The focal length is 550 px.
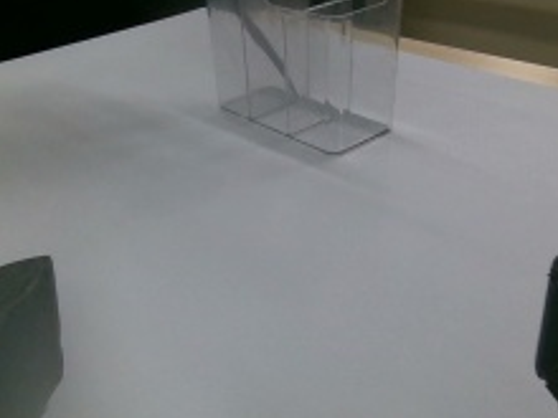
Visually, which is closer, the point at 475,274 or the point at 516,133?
the point at 475,274

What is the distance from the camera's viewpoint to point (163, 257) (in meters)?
0.271

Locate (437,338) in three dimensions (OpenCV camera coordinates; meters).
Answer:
(0.062, 0.051, 0.215)

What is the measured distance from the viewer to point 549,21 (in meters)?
1.418

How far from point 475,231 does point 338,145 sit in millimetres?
107

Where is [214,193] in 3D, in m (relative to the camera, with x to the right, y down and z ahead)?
(-0.038, -0.009, 0.320)

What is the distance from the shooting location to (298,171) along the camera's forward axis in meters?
0.337

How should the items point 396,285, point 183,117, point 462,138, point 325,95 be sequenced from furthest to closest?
point 183,117 > point 462,138 > point 325,95 > point 396,285

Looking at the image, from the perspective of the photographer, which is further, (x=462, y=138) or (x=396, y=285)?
(x=462, y=138)

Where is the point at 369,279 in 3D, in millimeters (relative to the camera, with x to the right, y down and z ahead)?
(40, 32, 247)

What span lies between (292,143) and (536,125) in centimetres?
15.9

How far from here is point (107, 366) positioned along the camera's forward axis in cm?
21.2

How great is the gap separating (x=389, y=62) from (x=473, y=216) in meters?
0.117

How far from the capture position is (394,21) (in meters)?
0.335

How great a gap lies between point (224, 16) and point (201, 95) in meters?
0.089

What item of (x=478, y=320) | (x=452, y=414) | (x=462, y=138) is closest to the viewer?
(x=452, y=414)

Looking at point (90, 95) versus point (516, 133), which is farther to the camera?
point (90, 95)

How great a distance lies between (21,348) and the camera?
0.258ft

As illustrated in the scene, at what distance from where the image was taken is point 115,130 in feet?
1.335

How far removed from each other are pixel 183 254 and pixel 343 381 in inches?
4.27

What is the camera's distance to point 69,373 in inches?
8.24

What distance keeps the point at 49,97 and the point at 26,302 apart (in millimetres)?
442

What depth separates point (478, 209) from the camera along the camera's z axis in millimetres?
290
